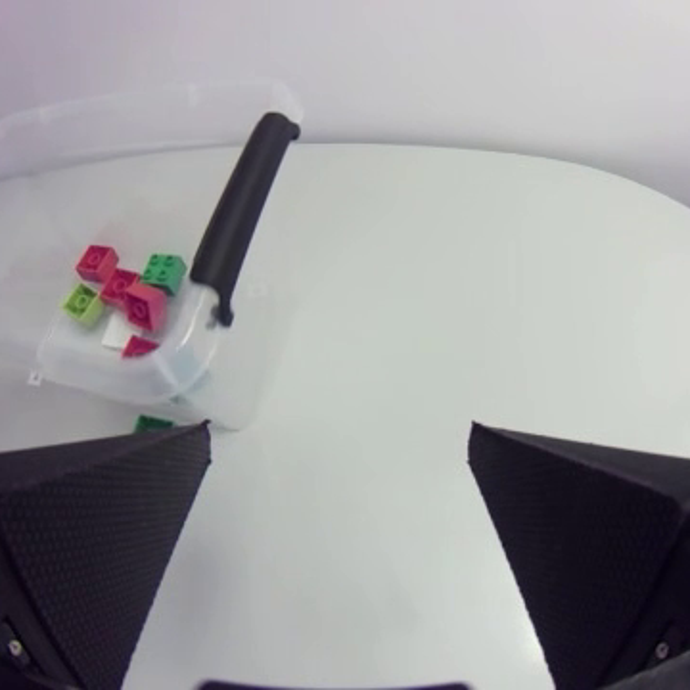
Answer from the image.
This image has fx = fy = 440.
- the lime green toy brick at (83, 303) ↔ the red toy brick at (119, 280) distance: 44 mm.
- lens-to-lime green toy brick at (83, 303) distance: 362 mm.
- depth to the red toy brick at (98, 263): 355 mm.
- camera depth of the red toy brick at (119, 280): 370 mm.
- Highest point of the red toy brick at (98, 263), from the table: 51 mm.
